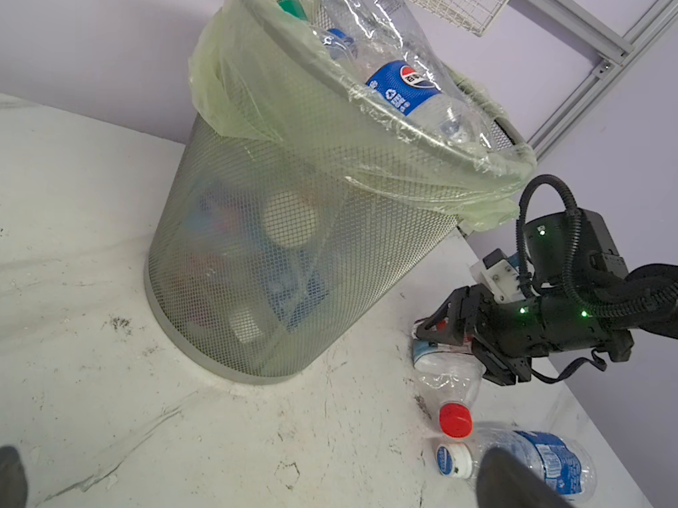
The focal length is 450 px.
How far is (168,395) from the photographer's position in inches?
14.81

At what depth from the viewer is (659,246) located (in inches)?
31.49

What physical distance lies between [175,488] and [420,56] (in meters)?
0.373

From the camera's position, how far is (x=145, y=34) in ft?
1.729

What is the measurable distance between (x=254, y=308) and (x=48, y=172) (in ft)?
0.960

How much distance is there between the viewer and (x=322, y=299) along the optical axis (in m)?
0.363

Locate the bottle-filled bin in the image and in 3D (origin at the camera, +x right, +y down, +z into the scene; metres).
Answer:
(293,268), at (-0.038, 0.009, 0.342)

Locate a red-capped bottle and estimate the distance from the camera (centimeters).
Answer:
[449, 386], 59.6 centimeters

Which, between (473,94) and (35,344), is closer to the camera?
(35,344)

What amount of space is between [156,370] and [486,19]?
1.556ft

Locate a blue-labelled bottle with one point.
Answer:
(533, 463)

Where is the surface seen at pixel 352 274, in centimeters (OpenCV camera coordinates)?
(0.6, 1.3, 34.4)

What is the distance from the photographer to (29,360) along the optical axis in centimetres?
32.3

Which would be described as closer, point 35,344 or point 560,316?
point 35,344

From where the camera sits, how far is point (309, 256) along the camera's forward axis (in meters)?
0.332

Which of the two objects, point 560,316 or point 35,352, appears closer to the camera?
point 35,352

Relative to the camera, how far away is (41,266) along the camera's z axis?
1.230 feet

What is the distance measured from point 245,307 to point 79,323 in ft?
0.489

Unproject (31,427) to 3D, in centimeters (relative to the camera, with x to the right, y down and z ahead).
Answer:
(-22.2, 11.8, 29.8)

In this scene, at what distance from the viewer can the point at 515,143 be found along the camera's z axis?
1.300 feet
